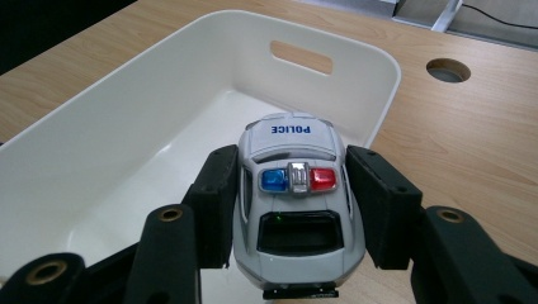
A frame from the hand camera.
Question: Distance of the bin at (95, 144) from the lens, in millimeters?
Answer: 234 mm.

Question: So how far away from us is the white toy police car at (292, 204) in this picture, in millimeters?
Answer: 81 mm.

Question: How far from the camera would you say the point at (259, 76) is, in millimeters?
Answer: 314 mm.

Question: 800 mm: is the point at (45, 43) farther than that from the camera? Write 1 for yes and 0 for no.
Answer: 1

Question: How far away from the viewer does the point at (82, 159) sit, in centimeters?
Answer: 22.9 cm.

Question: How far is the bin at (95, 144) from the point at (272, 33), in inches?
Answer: 7.5 in.

